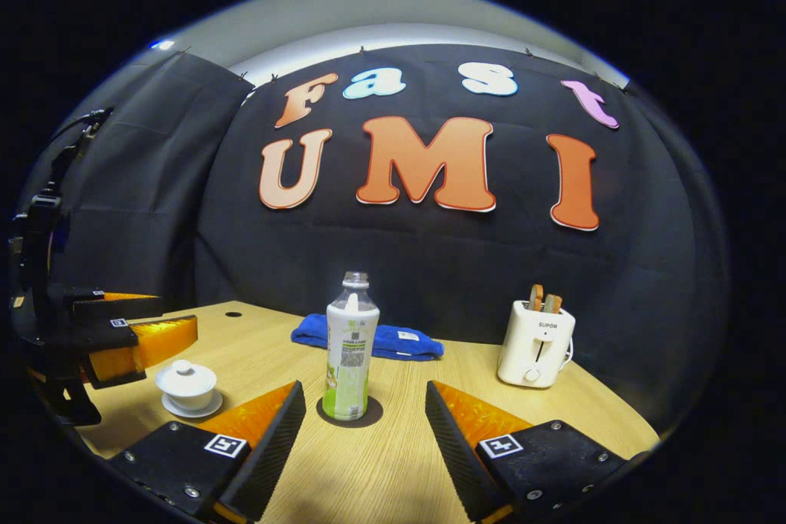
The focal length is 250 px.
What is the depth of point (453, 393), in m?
0.120
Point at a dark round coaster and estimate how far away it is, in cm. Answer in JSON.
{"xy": [373, 409], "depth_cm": 32.0}
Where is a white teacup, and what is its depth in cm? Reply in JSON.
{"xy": [184, 380], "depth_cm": 20.7}
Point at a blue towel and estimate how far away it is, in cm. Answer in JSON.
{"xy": [401, 344], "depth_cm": 52.3}
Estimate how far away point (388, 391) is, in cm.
37.6
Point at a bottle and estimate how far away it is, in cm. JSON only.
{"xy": [353, 311], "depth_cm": 25.6}
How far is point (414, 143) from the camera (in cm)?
55.1
